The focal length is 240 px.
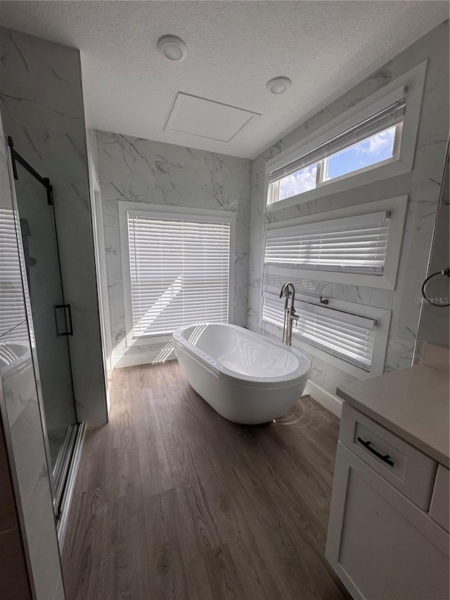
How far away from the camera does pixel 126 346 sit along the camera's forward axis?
3.13m

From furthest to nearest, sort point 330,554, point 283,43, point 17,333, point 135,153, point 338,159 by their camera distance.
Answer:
point 135,153 → point 338,159 → point 283,43 → point 330,554 → point 17,333

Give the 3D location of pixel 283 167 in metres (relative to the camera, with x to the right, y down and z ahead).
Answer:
(0.66, -1.50, 2.73)

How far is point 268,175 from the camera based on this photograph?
9.83 ft

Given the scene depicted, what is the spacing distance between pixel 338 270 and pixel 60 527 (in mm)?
2516

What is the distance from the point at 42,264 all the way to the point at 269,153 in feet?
8.94

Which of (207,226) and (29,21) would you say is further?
(207,226)

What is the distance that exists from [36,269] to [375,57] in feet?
8.77

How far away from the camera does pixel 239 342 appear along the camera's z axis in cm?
291

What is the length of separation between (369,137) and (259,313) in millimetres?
2147

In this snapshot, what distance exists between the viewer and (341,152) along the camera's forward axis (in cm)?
211

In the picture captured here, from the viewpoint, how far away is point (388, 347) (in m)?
1.77

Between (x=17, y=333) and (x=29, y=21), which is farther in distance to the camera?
(x=29, y=21)

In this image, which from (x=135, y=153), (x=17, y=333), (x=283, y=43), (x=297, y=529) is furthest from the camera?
(x=135, y=153)

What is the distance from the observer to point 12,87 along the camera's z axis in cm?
155

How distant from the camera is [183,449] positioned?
184 centimetres

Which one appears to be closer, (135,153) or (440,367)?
(440,367)

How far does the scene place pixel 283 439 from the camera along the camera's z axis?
1.93 meters

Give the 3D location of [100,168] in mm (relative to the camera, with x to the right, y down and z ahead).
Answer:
(-1402, -1477, 2711)

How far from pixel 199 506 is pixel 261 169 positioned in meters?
3.45

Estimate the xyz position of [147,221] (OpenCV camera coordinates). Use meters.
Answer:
(-0.96, -0.98, 3.00)

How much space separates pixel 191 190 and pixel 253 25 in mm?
1793

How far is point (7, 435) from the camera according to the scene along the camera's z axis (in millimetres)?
546
